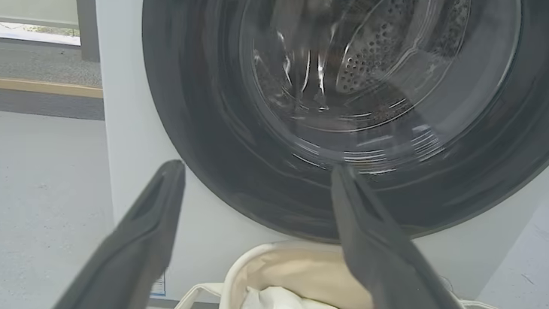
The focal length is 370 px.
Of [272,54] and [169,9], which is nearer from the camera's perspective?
[169,9]

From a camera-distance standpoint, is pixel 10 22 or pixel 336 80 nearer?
pixel 336 80

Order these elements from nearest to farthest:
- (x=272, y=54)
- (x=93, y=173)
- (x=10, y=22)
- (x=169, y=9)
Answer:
(x=169, y=9)
(x=272, y=54)
(x=93, y=173)
(x=10, y=22)

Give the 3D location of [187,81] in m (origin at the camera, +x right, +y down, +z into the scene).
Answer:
(-0.091, -0.074, 0.379)

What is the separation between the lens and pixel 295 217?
0.469 meters

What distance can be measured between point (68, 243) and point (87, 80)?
610mm

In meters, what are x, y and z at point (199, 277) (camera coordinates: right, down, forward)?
(-0.116, 0.187, 0.573)

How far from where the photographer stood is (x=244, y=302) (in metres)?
0.514

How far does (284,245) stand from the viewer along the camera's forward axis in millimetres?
516

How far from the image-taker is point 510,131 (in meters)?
0.422

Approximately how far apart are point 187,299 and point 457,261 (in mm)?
401

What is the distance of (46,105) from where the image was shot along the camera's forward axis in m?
1.131

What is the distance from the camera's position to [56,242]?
706 millimetres

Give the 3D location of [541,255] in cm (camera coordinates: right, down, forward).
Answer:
(62.7, 23.8, 89.2)

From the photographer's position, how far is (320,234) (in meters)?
0.484

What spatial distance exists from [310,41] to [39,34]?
108.9cm

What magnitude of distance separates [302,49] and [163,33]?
0.160m

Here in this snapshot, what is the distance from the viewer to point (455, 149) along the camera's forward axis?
1.458 ft

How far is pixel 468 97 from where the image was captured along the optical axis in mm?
442

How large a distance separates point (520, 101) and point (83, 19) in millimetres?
1163

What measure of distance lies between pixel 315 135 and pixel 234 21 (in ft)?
0.577

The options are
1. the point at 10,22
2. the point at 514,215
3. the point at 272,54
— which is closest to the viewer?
the point at 272,54
